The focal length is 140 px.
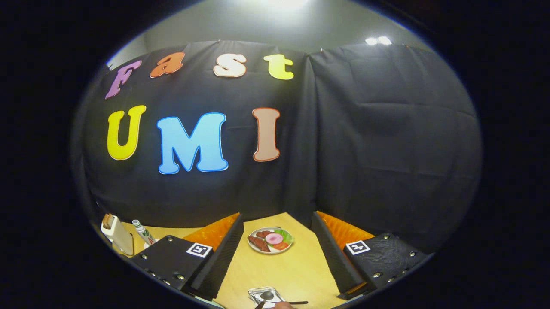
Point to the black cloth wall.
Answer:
(387, 141)

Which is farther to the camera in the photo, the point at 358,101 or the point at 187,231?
the point at 358,101

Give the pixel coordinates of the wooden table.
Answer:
(297, 270)

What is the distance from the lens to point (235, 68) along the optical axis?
25.23 inches

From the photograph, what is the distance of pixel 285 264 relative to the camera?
0.405 m

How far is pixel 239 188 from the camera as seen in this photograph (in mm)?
726

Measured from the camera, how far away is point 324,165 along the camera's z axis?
0.918m

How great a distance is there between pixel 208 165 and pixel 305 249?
25.29 inches

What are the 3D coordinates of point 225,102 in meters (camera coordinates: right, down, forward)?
(-0.275, -0.343, 0.643)

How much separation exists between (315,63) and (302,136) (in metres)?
0.790

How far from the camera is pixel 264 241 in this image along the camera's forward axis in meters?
0.542

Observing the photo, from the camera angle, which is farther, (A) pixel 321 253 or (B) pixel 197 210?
(B) pixel 197 210

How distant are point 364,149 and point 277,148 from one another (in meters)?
0.518

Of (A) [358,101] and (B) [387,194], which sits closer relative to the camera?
(B) [387,194]

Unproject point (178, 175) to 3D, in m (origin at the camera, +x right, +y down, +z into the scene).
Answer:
(-0.484, 0.085, 0.555)

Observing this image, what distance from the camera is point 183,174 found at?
22.37 inches

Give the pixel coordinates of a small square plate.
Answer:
[263,294]

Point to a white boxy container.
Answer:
[114,234]

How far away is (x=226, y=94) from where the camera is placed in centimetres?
63.8

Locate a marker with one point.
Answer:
(143, 232)

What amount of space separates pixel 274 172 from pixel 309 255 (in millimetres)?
564

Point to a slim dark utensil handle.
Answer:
(297, 302)

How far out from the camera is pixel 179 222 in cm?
56.3
